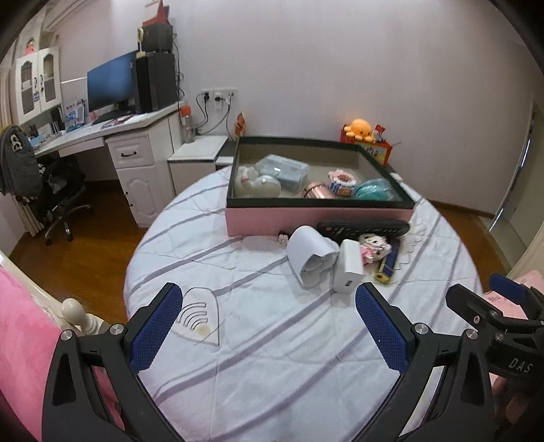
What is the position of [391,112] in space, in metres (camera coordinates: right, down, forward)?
(0.907, -0.814, 1.174)

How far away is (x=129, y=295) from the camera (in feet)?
0.656

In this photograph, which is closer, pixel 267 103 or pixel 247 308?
pixel 247 308

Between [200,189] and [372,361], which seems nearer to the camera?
[372,361]

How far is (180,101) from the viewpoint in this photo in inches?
44.63

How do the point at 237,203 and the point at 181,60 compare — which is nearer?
the point at 237,203

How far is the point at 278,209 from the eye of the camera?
25.2 cm

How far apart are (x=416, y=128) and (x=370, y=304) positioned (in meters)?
1.778

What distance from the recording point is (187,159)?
1105mm

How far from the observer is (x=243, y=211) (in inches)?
9.90

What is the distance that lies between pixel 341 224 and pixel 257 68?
4.228ft

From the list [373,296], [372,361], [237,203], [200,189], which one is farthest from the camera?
[200,189]

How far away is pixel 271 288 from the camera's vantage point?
21.6 cm

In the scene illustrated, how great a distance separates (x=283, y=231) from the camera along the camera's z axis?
27.3 cm

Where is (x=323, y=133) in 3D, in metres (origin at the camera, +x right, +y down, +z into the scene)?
(0.402, -0.640, 1.345)

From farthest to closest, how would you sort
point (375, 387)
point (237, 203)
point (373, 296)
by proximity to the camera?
point (237, 203) > point (375, 387) > point (373, 296)

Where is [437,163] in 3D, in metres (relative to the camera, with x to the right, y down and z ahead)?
(1.542, -0.552, 1.363)

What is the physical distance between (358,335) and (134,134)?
3.802ft

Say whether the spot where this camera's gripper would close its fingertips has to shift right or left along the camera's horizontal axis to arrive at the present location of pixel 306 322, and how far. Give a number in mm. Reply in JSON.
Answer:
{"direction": "right", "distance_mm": 39}

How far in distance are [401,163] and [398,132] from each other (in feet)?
0.911

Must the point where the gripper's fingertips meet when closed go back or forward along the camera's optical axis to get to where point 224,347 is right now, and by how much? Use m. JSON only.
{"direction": "forward", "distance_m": 0.033}

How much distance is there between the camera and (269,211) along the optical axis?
0.253m

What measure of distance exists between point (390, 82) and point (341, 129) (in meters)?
0.544

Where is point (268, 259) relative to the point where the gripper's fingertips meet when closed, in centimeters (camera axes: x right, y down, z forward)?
(0.2, 0.8, 11.6)

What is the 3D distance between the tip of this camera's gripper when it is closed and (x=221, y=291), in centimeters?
9.7

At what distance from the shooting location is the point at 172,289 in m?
0.100

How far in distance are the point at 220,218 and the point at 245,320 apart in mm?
158
